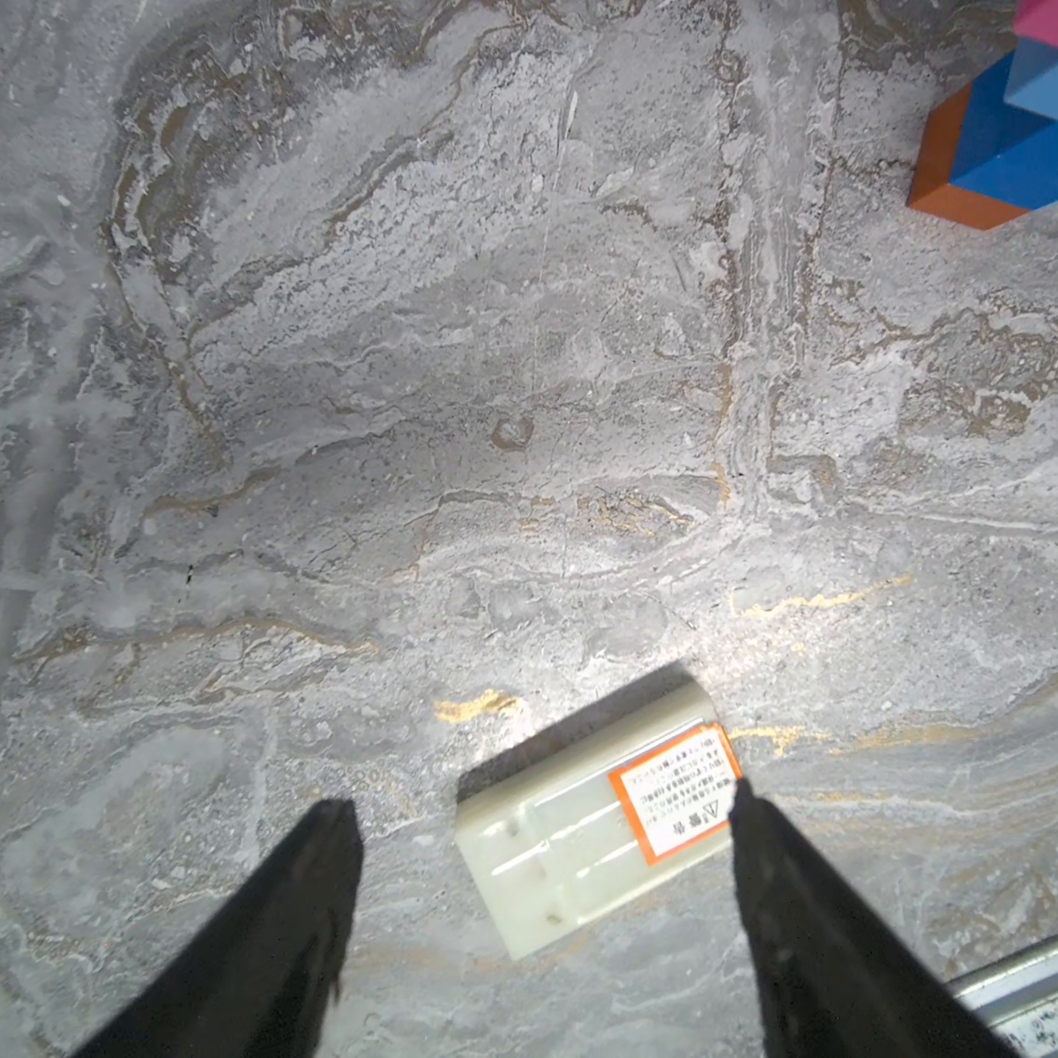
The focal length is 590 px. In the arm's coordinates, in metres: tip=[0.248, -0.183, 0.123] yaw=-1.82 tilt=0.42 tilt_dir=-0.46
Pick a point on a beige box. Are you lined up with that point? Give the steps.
Beige box: pixel (555, 862)
Spot straight below the gripper: (519, 633)
Offset right in the image ≈ 0.011 m
Offset up in the image ≈ -0.069 m
Image right, in the arm's axes = (cos(yaw), sin(yaw)) = (cos(-1.82), sin(-1.82)) = (-0.247, -0.969)
Image up, in the arm's axes = (-sin(yaw), cos(yaw)) = (0.969, -0.247)
Move = offset right × image right + offset up × image up = 0.011 × (-0.247, -0.969) + (-0.069) × (0.969, -0.247) = (-0.070, 0.006) m
Target = tip + move = (0.248, -0.183) + (-0.070, 0.006) = (0.178, -0.177) m
Distance to move = √((-0.070)² + 0.006²) = 0.070 m
Lined up (within 0.02 m)? 0.070 ≥ 0.02, so no
